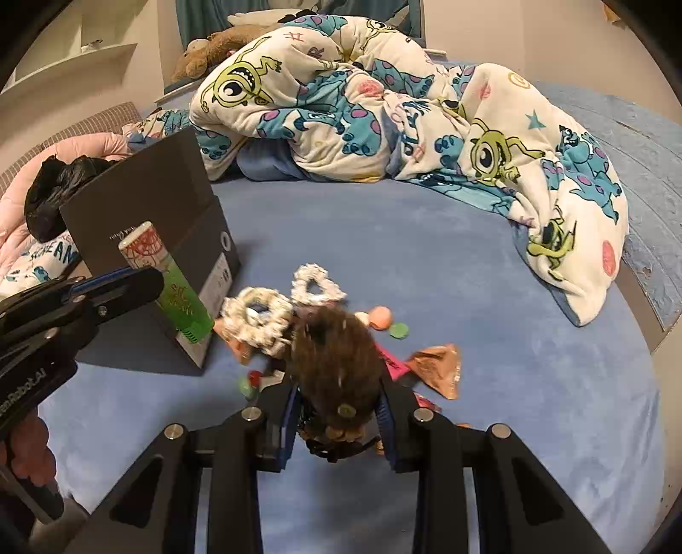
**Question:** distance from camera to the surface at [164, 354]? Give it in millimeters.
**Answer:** 226 millimeters

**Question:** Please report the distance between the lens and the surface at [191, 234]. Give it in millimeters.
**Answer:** 250 millimeters

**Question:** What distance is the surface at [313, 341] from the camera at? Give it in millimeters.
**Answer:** 96 millimeters

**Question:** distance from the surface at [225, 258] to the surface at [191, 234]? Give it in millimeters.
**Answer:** 88 millimeters

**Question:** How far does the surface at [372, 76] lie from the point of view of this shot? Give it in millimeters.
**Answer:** 578 millimeters

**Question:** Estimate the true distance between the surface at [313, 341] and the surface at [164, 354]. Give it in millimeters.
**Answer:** 220 millimeters

